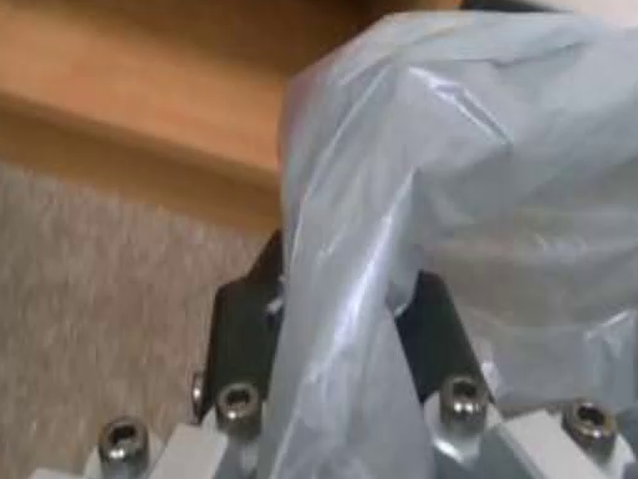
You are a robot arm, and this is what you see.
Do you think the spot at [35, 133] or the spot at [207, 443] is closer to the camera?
the spot at [207, 443]
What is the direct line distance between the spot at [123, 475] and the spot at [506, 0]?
roughly 71.6 centimetres
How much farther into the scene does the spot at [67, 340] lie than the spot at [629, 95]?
roughly 26.1 centimetres
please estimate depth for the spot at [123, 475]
roughly 9.3 centimetres
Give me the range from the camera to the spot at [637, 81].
roughly 12.8 centimetres
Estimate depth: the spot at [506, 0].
roughly 72.1 centimetres
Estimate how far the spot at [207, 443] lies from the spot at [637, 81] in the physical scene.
roughly 10.1 centimetres
